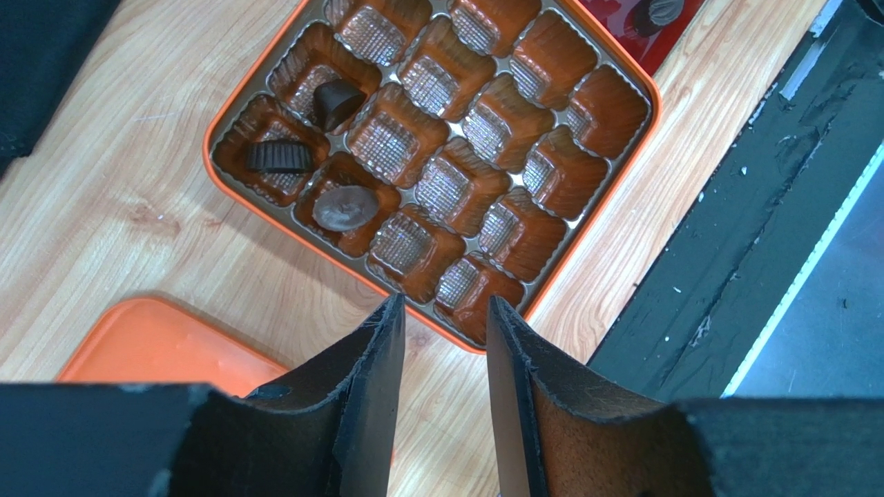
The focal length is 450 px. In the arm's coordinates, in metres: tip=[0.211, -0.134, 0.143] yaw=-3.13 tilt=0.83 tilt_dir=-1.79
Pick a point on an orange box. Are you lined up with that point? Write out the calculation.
Orange box: pixel (548, 119)
Spot straight below the gripper: (396, 267)
Gap right in the picture ≈ 0.079 m
Gap up in the picture ≈ 0.086 m
Picture right, in the arm's axes = (cos(yaw), sin(yaw)) = (cos(-3.13), sin(-3.13)) = (-1.000, -0.012)
Picture up, in the arm's axes = (-sin(yaw), cos(yaw)) = (0.012, -1.000)
Move = gap right · picture right + gap up · picture up = 0.079 · (-1.000, -0.012) + 0.086 · (0.012, -1.000) = (-0.078, -0.087) m
Goal = tip + move = (0.211, -0.134) + (-0.078, -0.087) = (0.133, -0.221) m
Distance to move = √((-0.078)² + (-0.087)²) = 0.117 m
Lined up (within 0.02 m)? 0.117 ≥ 0.02, so no
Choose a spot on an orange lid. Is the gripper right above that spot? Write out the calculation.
Orange lid: pixel (148, 344)
Spot straight below the gripper: (396, 267)
Gap right in the picture ≈ -0.138 m
Gap up in the picture ≈ -0.041 m
Picture right, in the arm's axes = (cos(yaw), sin(yaw)) = (cos(-3.13), sin(-3.13)) = (-1.000, -0.012)
Picture up, in the arm's axes = (-sin(yaw), cos(yaw)) = (0.012, -1.000)
Move = gap right · picture right + gap up · picture up = -0.138 · (-1.000, -0.012) + (-0.041) · (0.012, -1.000) = (0.138, 0.043) m
Goal = tip + move = (0.211, -0.134) + (0.138, 0.043) = (0.349, -0.091) m
Distance to move = √(0.138² + 0.043²) = 0.145 m
Lined up (within 0.02 m)? 0.145 ≥ 0.02, so no
